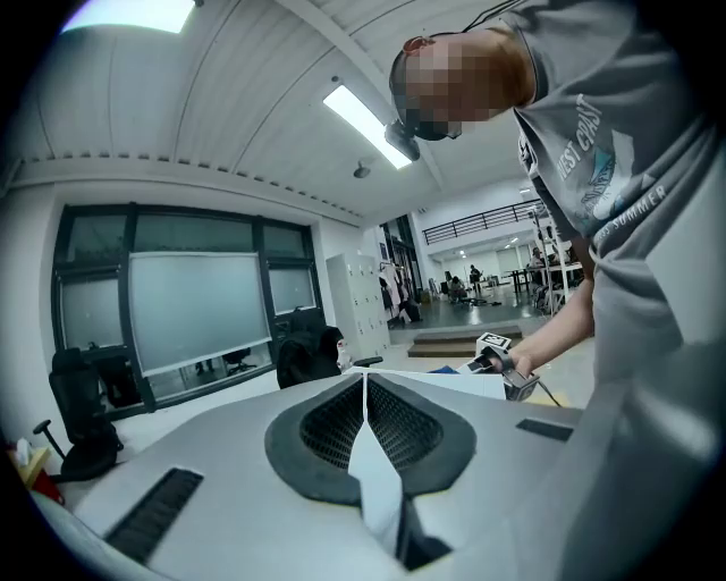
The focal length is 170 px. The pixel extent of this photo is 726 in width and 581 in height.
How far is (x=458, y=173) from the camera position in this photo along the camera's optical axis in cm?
236.3

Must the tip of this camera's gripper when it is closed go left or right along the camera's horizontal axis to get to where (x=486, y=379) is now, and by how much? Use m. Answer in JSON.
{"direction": "right", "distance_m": 0.177}

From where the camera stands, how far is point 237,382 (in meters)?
1.67

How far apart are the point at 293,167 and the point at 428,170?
6.520 ft

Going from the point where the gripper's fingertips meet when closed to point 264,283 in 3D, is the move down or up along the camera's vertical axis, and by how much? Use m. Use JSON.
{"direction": "up", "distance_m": 0.153}

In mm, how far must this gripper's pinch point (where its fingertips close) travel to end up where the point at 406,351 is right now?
2981

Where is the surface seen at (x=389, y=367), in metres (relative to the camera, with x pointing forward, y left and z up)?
(2.375, -0.361, -1.127)

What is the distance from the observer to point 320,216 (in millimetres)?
2814

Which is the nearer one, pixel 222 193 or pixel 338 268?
pixel 222 193

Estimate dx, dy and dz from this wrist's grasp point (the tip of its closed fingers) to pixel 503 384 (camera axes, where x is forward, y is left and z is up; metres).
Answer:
(0.079, -0.190, -0.082)

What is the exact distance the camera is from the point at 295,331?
2.975ft

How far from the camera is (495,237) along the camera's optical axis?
405.6 centimetres

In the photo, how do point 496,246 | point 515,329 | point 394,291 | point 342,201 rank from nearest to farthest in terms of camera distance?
point 515,329
point 342,201
point 394,291
point 496,246

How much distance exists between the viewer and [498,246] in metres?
4.44

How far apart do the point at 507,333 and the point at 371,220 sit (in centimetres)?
330.0

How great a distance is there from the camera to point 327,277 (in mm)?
2771

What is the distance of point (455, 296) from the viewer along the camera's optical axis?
475.9cm

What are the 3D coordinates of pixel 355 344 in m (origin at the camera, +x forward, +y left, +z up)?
(2.545, 0.143, -0.827)

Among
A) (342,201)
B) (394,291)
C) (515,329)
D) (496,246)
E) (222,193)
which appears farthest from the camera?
(496,246)

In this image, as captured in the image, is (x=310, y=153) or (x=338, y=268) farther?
(x=338, y=268)

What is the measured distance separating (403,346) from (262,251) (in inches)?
111.52

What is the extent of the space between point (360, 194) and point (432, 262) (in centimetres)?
338.6

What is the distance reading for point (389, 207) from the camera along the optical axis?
130.41 inches

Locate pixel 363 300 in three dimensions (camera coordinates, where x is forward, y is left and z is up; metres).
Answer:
(2.758, 0.023, -0.159)

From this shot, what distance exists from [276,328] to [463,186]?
12.376 ft

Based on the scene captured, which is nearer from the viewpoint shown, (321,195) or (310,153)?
(310,153)

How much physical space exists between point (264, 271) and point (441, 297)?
476.1 cm
